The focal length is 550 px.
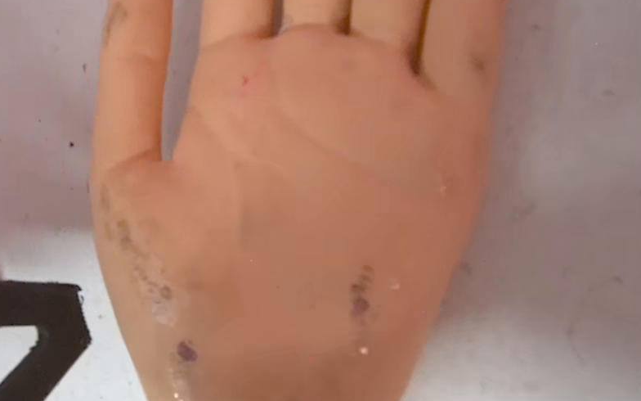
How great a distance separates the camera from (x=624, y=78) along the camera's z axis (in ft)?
0.445

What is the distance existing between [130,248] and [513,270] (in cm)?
8.6

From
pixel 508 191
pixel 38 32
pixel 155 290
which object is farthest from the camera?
pixel 38 32

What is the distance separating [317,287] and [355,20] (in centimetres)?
5.4

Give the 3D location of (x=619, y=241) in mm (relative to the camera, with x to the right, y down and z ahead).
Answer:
(57, 9, 136)

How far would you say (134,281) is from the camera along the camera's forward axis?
11.8cm

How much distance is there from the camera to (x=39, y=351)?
122 millimetres

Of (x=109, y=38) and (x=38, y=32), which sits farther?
(x=38, y=32)

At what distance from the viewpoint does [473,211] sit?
5.02 inches

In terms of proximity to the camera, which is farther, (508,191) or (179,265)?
(508,191)

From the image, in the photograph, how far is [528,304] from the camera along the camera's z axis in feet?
0.463

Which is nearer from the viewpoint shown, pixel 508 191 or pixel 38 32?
pixel 508 191

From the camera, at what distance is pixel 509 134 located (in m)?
0.141

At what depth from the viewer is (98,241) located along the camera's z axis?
124 millimetres

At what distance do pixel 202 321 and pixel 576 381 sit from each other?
0.082 m

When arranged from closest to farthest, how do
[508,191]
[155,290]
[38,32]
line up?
[155,290], [508,191], [38,32]

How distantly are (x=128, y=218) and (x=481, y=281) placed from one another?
8.2 centimetres

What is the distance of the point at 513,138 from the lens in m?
0.140

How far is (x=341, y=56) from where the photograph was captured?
0.125 meters

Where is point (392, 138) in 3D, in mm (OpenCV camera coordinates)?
(12, -11, 122)

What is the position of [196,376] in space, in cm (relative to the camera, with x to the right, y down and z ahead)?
(-2.7, 3.6, 11.7)

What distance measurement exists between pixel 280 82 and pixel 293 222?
0.028 meters
